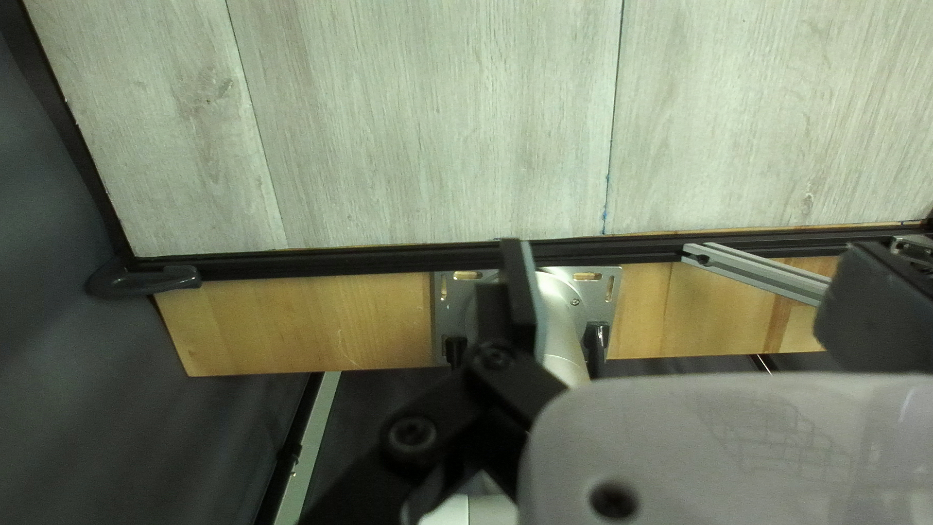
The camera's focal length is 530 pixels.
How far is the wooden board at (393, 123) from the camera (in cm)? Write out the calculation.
Actual size ≈ 30.4 cm
Edges: (259, 123), (611, 123)
Size in the image = 611 - 259 = 352 px
Depth = focal length × actual size / size in the image = 530 × 30.4 / 352 = 45.8 cm
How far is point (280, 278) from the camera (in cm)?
53.7
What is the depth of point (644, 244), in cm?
49.8
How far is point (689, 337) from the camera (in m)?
0.564
